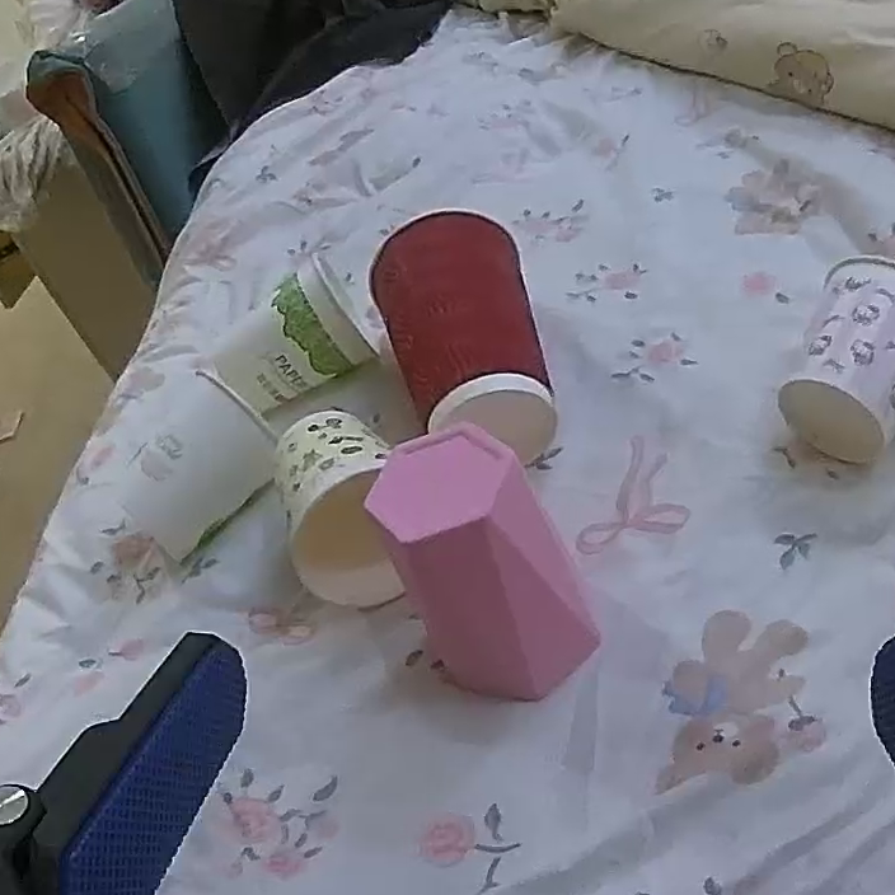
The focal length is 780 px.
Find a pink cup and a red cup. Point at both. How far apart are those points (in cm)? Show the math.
Pink cup: at (486, 568), depth ≈ 24.6 cm
Red cup: at (444, 275), depth ≈ 38.1 cm
Offset in the image plane ≈ 12.3 cm
Depth offset = 38.1 - 24.6 = 13.5 cm
Total distance = √(offset in the image plane² + depth offset²) = √(12.3² + 13.5²) = 18.3 cm
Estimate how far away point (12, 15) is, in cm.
227.0
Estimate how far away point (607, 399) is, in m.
0.392
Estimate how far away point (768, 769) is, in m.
0.238
